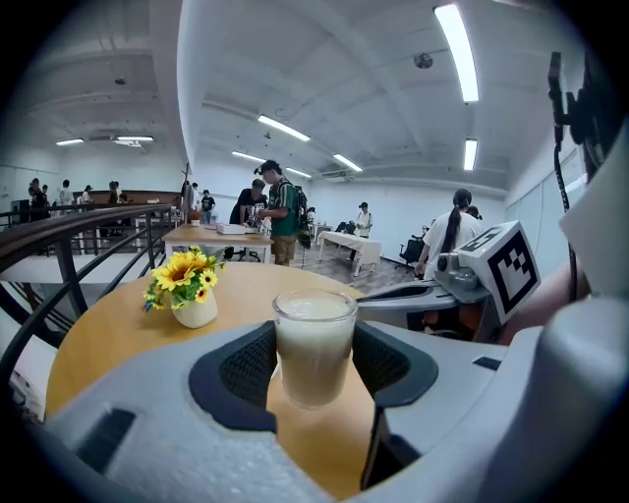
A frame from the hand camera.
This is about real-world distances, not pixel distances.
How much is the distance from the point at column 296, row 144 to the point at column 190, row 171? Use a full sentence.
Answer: The 3D distance between the point at column 296, row 144 and the point at column 190, row 171 comes to 3.59 m.
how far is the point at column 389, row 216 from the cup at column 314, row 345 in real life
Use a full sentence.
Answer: The straight-line distance between the cup at column 314, row 345 and the point at column 389, row 216 is 5.54 m.
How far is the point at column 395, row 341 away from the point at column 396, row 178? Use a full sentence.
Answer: Taking depth into account, the point at column 395, row 341 and the point at column 396, row 178 are 5.38 m apart.
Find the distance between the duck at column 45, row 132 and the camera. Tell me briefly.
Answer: I can't spot any duck.
